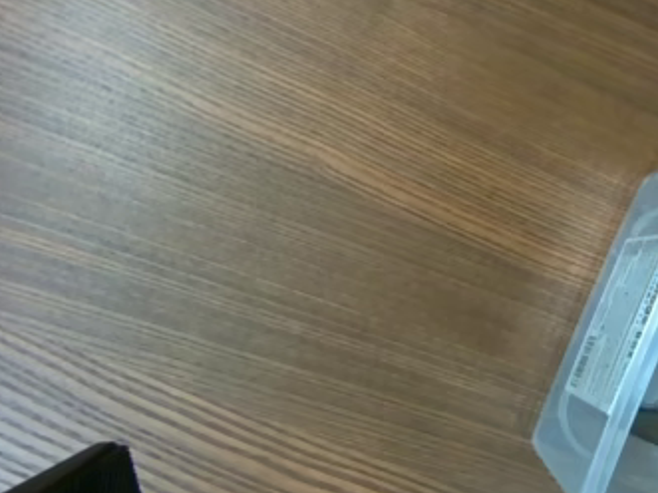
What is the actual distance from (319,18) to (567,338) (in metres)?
0.20

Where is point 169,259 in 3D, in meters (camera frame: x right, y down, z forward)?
(-0.072, 0.006, 0.320)

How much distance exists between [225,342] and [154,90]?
12.3 centimetres

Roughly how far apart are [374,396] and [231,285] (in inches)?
3.47

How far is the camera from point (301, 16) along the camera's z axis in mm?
320

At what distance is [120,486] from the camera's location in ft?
0.32

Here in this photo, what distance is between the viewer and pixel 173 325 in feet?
1.05

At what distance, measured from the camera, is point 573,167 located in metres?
0.32

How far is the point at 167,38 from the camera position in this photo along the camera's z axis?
0.32 m

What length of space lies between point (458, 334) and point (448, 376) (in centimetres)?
2.2

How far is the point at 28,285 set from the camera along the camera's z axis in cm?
32.0

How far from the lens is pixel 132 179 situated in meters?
0.32

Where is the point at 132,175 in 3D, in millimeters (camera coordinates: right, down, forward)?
(-89, -33, 320)

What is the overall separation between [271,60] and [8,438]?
0.21 meters

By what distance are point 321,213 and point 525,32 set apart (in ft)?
0.46

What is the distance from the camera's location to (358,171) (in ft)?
1.05

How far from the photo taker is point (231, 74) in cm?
32.0

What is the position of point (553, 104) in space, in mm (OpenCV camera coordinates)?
(116, -74, 321)
